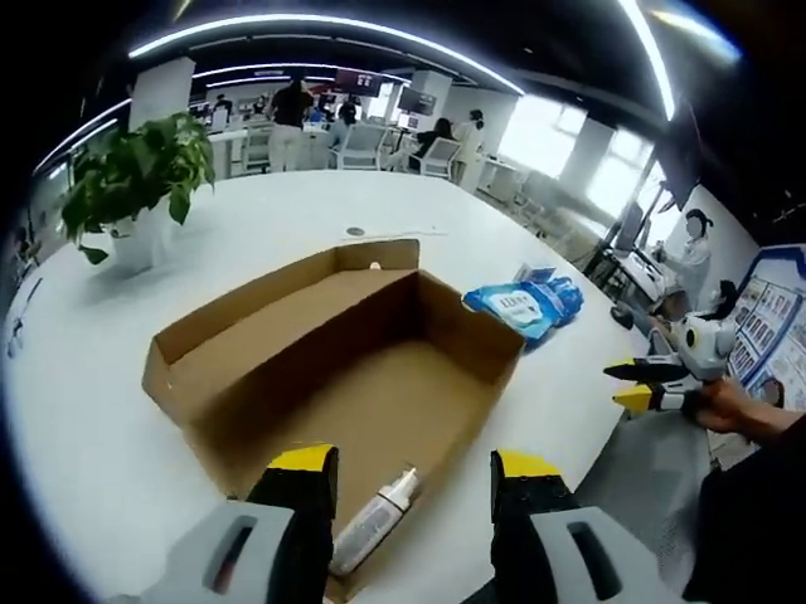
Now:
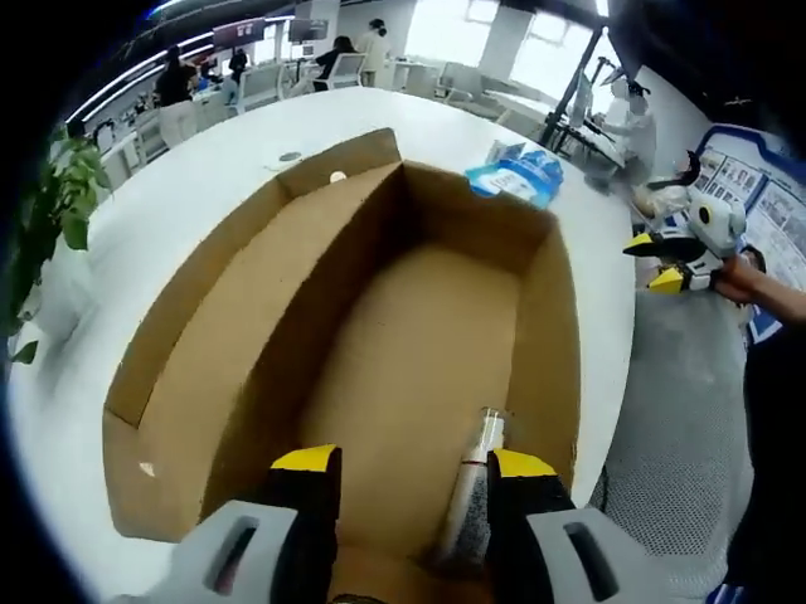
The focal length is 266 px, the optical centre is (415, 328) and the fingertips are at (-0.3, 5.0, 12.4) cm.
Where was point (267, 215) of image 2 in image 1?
[318, 275]
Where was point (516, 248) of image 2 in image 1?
[489, 360]
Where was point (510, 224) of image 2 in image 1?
[486, 338]
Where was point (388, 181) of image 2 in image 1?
[399, 283]
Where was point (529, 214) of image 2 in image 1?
[503, 332]
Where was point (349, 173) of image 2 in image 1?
[383, 266]
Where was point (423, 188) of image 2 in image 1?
[428, 294]
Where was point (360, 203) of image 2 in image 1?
[371, 293]
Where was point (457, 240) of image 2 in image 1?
[443, 343]
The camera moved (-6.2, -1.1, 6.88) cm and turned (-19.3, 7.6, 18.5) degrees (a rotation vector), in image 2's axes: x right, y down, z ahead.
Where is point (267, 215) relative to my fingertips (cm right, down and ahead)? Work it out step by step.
Same point in image 1: (318, 275)
Lens distortion: too large to triangulate
Estimated depth ≈ 24.2 cm
Right of the camera ≈ -16.3 cm
Down from the camera ≈ -12.5 cm
From the fingertips = (right, down, depth) - fingertips = (-16.3, -12.5, 24.2) - (-0.3, 5.0, 12.4) = (-16.0, -17.5, 11.8) cm
Would the fingertips close on that exact spot? no
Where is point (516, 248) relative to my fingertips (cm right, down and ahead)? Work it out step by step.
Same point in image 1: (489, 360)
Lens distortion: too large to triangulate
Estimated depth ≈ 24.4 cm
Right of the camera ≈ 10.2 cm
Down from the camera ≈ -8.0 cm
From the fingertips = (right, down, depth) - fingertips = (10.2, -8.0, 24.4) - (-0.3, 5.0, 12.4) = (10.5, -13.0, 12.0) cm
Would the fingertips close on that exact spot? no
